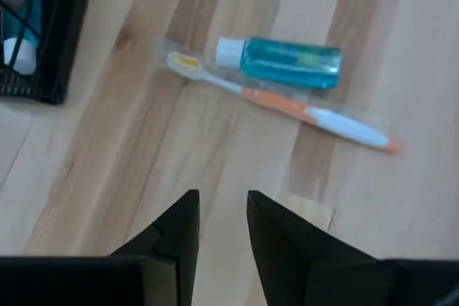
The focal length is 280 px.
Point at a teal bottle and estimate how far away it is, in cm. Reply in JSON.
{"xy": [285, 63], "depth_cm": 20.0}
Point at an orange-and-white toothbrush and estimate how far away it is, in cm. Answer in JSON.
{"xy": [184, 64], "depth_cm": 23.0}
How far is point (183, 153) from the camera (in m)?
0.217
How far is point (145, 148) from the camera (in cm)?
22.3
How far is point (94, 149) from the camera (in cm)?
22.9
